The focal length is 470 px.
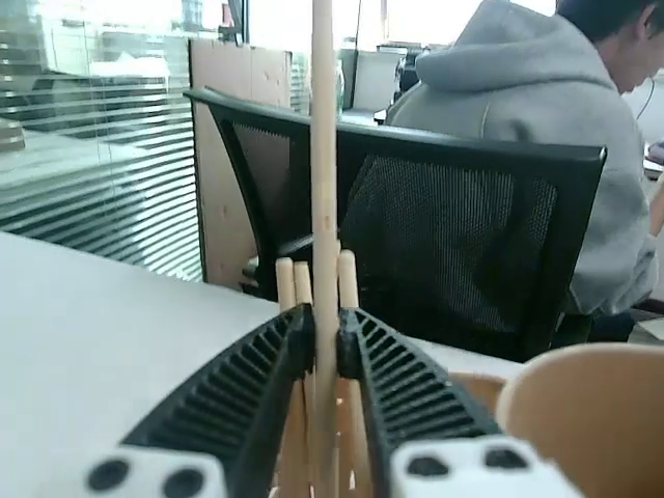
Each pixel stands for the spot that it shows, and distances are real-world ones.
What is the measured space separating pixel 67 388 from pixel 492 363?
338mm

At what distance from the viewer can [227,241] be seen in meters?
1.153

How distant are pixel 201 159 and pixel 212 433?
103.3cm

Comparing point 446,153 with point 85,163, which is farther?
point 85,163

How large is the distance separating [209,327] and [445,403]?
36.7 centimetres

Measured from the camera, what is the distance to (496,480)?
0.071m

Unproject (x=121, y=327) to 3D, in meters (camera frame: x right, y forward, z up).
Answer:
(-0.183, 0.423, -0.077)

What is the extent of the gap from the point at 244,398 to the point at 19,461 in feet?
0.931

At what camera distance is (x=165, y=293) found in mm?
478

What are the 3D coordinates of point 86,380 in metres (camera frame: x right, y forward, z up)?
(-0.183, 0.361, -0.106)

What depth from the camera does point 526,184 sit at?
0.418 m

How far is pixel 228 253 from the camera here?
3.816 feet

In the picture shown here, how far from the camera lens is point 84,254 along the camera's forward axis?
54.0cm

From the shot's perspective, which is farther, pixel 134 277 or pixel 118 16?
pixel 118 16

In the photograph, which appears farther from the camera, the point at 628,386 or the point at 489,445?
the point at 628,386

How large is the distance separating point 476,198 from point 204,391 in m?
0.402

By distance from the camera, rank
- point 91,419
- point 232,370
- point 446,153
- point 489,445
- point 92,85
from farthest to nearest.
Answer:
point 92,85, point 446,153, point 91,419, point 232,370, point 489,445

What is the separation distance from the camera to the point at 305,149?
20.22 inches

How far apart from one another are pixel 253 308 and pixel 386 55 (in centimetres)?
219.3

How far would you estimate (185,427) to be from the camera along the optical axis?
87 mm

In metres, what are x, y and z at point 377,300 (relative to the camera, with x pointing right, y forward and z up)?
(0.065, 0.600, -0.076)

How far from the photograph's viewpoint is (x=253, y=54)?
1.253 metres

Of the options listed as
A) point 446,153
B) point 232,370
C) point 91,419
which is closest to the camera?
point 232,370
